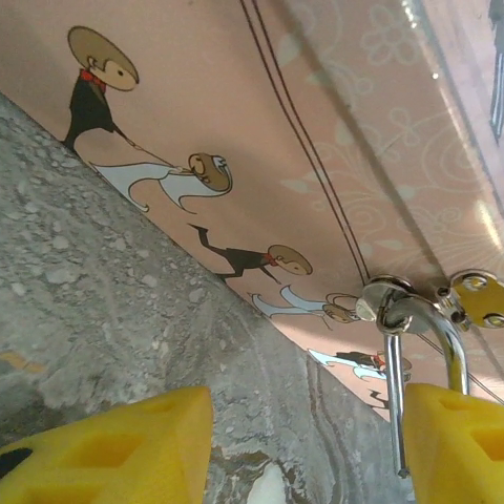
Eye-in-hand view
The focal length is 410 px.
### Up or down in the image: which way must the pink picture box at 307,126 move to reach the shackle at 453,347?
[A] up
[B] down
[B]

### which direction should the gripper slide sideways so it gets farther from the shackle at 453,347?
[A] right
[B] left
[B]

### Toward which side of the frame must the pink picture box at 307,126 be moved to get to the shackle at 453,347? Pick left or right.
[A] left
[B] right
[B]

